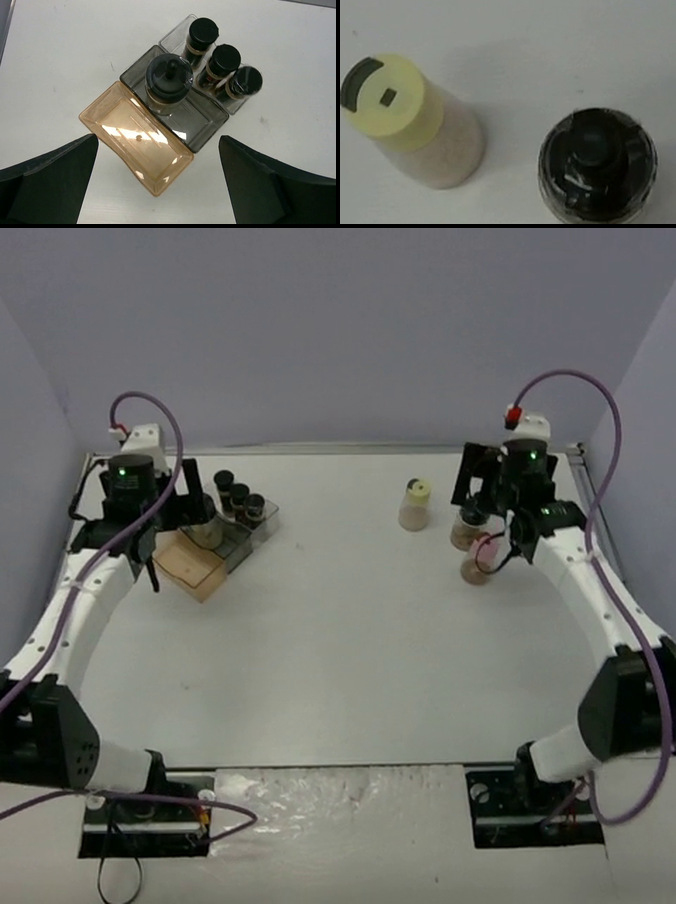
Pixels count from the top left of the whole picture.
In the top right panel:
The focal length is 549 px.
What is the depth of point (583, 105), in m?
0.381
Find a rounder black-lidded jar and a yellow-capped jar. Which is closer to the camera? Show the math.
Rounder black-lidded jar: pixel (596, 168), depth: about 23.9 cm
Yellow-capped jar: pixel (410, 114), depth: about 28.0 cm
Depths: 23.9 < 28.0
Closer: rounder black-lidded jar
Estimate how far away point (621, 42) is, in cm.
38.7
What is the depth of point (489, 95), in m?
0.389
